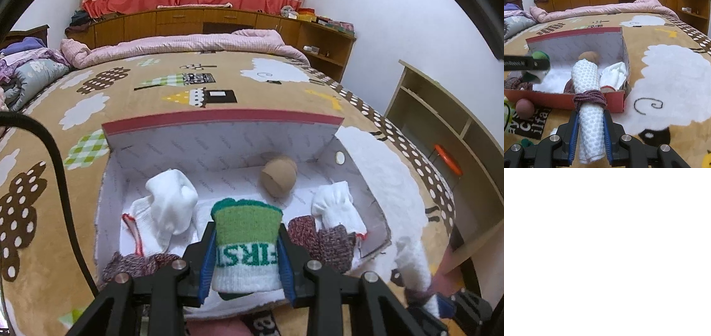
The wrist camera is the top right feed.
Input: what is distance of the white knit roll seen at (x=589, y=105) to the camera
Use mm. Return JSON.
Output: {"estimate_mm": 108}
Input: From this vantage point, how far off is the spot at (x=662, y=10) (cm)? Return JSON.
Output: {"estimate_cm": 91.9}
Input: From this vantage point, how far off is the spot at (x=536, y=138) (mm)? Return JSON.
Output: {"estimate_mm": 180}
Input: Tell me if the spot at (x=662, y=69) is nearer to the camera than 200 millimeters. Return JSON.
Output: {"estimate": false}
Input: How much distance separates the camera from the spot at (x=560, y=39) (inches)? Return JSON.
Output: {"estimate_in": 11.9}
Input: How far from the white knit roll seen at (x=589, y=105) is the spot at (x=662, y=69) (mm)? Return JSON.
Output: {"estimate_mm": 243}
